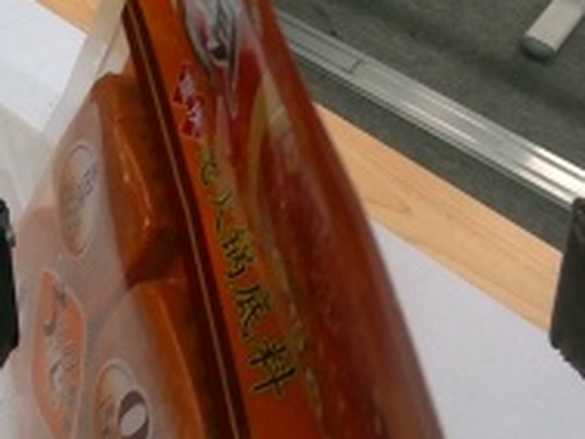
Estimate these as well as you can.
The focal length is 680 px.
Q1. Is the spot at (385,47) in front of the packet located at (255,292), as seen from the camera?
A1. Nope.

